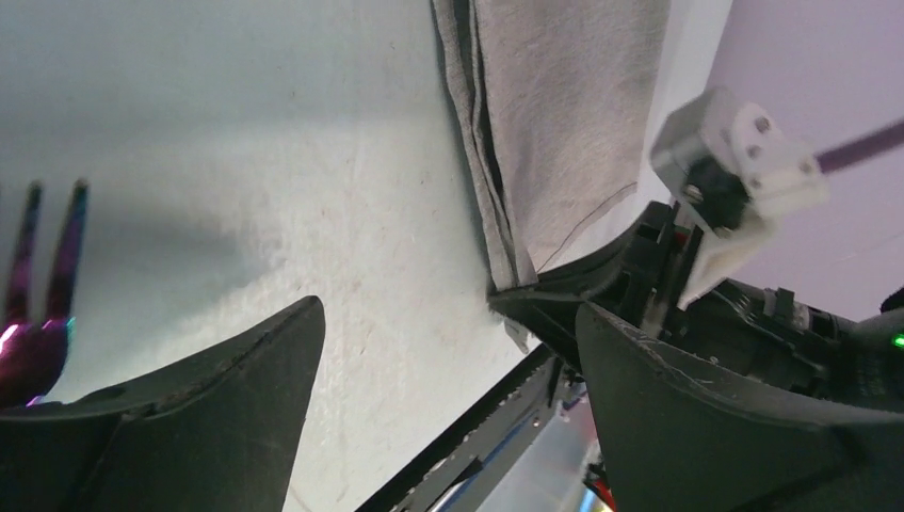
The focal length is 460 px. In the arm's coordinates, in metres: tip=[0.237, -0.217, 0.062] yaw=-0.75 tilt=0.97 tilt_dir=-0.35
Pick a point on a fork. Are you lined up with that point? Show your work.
Fork: pixel (32, 340)
Going straight down, the gripper lands at: (333, 257)
Offset right in the picture ~ -0.088 m
Offset up in the picture ~ 0.021 m, after correcting for the viewing angle (in raw pixels, the point is below the landing spot)
Picture right, in the arm's axes = (cos(yaw), sin(yaw)) = (cos(-0.75), sin(-0.75)) = (0.732, -0.682)
Picture up, in the arm's axes = (-sin(yaw), cos(yaw)) = (0.682, 0.732)
Move = offset right * picture right + offset up * picture up = -0.088 * (0.732, -0.682) + 0.021 * (0.682, 0.732) = (-0.050, 0.075) m
Goal = tip + move = (0.237, -0.217) + (-0.050, 0.075) = (0.187, -0.142) m
Distance to move = sqrt((-0.050)**2 + 0.075**2) = 0.090 m
Lined up (within 0.02 m)? 0.090 >= 0.02, so no
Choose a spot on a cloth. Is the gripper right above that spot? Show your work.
Cloth: pixel (550, 59)
Going straight down, the gripper lands at: (333, 257)
Offset right in the picture ~ 0.165 m
Offset up in the picture ~ 0.052 m
Picture right, in the arm's axes = (cos(yaw), sin(yaw)) = (cos(-0.75), sin(-0.75)) = (0.732, -0.682)
Picture up, in the arm's axes = (-sin(yaw), cos(yaw)) = (0.682, 0.732)
Move = offset right * picture right + offset up * picture up = 0.165 * (0.732, -0.682) + 0.052 * (0.682, 0.732) = (0.156, -0.074) m
Goal = tip + move = (0.237, -0.217) + (0.156, -0.074) = (0.393, -0.291) m
Distance to move = sqrt(0.156**2 + (-0.074)**2) = 0.173 m
Lined up (within 0.02 m)? 0.173 >= 0.02, so no
